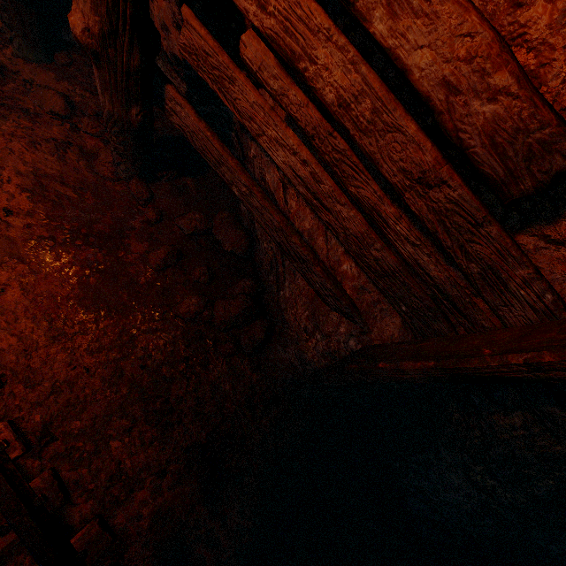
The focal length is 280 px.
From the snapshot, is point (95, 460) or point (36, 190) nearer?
point (95, 460)

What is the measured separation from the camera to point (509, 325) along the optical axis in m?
1.29

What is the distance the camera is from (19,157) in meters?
2.37

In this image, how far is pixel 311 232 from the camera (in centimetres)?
227

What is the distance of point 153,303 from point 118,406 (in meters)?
0.83

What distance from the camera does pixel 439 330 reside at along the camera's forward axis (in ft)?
5.18

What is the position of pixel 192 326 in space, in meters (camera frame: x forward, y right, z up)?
(2.52, -0.81, -0.39)

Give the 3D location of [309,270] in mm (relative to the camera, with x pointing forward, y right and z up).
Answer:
(2051, 195, 93)

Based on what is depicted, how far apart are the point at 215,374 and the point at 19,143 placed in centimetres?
257

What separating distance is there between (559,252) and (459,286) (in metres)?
0.37

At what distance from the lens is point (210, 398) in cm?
239

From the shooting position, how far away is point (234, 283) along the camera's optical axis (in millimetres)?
2730

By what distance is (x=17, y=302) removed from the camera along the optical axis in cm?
202

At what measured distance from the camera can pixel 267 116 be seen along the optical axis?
155 centimetres

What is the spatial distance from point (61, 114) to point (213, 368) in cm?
277

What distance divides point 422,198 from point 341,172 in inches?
16.5

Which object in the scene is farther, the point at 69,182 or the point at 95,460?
the point at 69,182

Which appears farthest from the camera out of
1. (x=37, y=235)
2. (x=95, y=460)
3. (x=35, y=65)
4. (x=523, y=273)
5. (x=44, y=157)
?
(x=35, y=65)

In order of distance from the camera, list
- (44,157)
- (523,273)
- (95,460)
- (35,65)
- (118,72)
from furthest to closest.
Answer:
(35,65) → (44,157) → (95,460) → (118,72) → (523,273)

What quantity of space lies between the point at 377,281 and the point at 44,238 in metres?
2.52

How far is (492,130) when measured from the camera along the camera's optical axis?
0.94 meters

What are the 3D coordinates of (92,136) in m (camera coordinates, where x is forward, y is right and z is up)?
(2.77, -1.87, 1.43)

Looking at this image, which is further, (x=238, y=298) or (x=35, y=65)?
(x=35, y=65)
